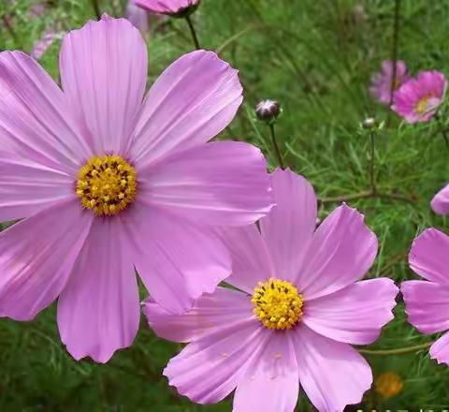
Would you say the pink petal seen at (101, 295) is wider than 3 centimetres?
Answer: nope
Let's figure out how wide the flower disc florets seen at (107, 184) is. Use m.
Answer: 0.016 metres
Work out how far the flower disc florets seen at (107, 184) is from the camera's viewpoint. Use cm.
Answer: 33.4 centimetres
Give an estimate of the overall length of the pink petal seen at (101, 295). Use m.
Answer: 0.037 metres
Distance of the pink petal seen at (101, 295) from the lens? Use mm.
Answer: 334 millimetres
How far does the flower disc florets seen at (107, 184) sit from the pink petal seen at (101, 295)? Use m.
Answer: 0.029 metres
